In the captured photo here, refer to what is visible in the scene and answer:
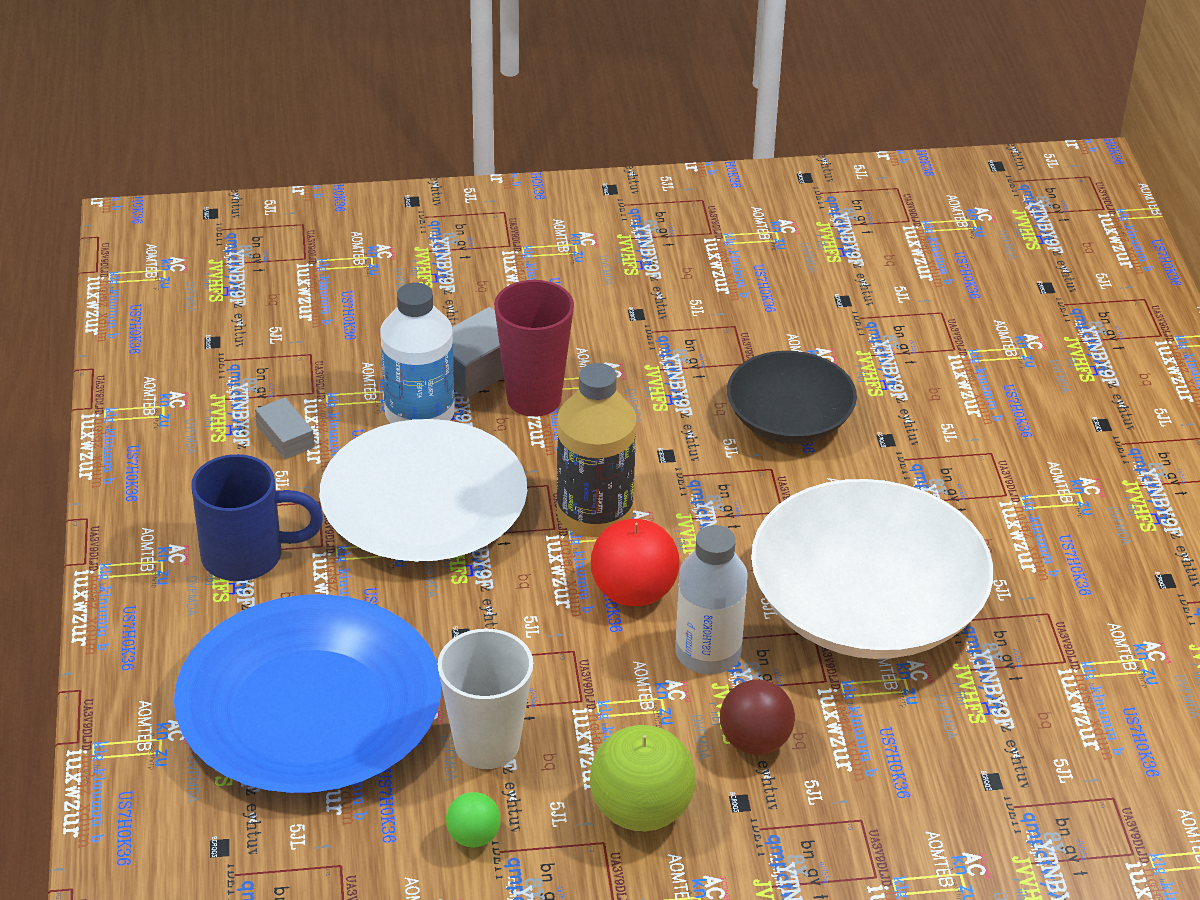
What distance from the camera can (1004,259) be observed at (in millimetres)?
2347

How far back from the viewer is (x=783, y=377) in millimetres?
2193

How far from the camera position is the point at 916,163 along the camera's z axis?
8.064 feet

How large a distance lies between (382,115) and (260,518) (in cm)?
177.2

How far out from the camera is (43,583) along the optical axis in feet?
9.666

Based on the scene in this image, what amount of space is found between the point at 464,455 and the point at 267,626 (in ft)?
0.829

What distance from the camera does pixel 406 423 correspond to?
2127 millimetres

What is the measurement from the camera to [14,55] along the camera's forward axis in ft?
12.357

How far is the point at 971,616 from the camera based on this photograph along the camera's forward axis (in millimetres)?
1930

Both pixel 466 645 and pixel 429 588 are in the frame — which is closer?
pixel 466 645

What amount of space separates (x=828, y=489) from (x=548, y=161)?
1635 mm

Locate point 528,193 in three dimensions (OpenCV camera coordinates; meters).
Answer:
(-0.069, -0.248, 2.410)

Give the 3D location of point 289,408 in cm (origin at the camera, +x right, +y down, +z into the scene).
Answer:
(-26.7, -3.6, 214.2)

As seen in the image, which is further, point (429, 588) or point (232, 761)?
point (429, 588)

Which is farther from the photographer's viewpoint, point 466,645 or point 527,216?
point 527,216

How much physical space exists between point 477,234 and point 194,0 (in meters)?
1.687

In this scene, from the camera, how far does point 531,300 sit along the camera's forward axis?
215.1cm
